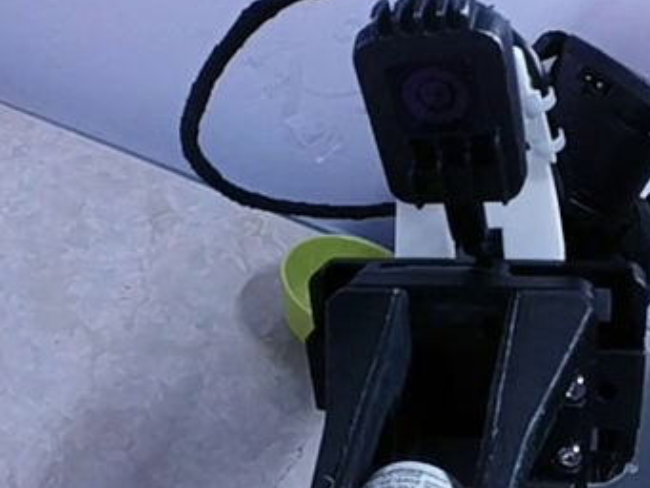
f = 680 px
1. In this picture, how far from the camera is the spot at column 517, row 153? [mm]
152 mm
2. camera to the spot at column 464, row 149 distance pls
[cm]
15.3 cm
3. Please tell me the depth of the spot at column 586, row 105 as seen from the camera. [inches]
9.1 in
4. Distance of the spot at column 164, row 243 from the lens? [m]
0.557 m
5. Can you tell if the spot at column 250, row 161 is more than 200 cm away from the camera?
no
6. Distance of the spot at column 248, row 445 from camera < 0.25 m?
no
